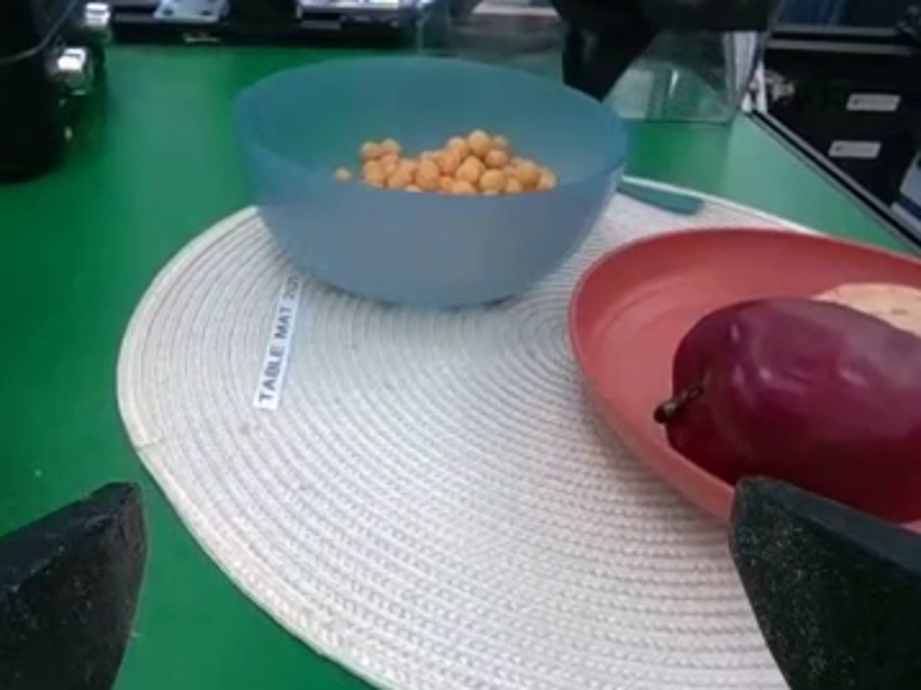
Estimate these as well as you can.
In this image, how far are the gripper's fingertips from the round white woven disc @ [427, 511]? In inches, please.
roughly 6.3 inches

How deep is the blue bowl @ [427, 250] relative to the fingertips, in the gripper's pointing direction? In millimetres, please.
Around 209 millimetres to go.

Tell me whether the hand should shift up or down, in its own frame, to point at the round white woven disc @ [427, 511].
The gripper should go down.

